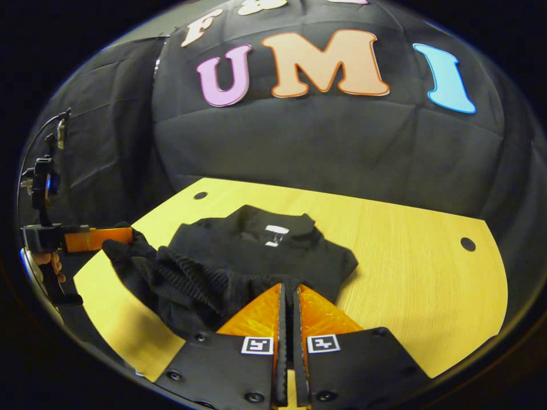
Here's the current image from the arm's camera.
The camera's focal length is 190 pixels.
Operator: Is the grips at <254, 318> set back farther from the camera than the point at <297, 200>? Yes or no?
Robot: no
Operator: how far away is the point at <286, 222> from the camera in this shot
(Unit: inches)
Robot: 16 in
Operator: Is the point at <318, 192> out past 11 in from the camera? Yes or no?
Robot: yes
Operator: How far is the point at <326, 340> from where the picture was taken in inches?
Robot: 2 in
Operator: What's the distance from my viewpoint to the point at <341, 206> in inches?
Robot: 19 in
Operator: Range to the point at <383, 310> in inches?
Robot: 8 in
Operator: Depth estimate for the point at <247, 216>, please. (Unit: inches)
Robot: 18 in
